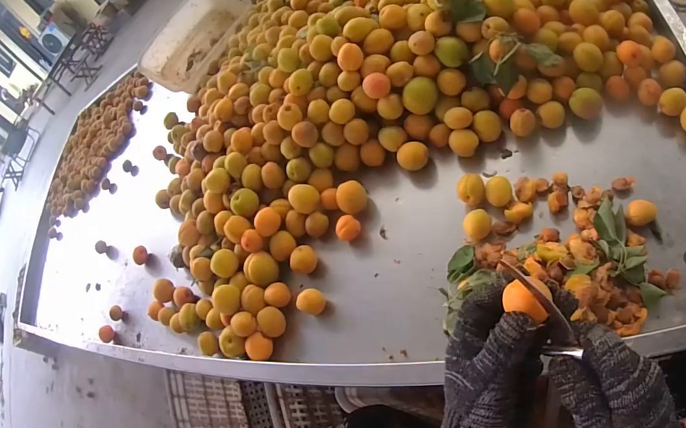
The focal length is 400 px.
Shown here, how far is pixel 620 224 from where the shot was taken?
1.199 ft

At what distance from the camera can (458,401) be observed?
24.7 cm

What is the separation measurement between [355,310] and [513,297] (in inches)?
12.45

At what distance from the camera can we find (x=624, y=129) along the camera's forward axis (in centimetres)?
43.9

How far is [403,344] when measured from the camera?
469 millimetres

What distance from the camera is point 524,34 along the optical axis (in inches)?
18.24

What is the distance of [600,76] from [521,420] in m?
0.450

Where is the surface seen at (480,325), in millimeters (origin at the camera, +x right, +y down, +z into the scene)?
(94, 81, 264)

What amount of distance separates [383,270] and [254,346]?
0.216 meters

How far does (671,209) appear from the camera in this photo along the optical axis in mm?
354

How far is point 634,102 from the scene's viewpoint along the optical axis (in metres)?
0.438

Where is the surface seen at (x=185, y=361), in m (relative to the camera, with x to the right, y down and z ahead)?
(-0.261, 0.221, 0.565)

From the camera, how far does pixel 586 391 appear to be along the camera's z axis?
0.637ft

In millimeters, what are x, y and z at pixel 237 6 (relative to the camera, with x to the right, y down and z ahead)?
(-338, -571, 1002)

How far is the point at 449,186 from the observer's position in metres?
0.550
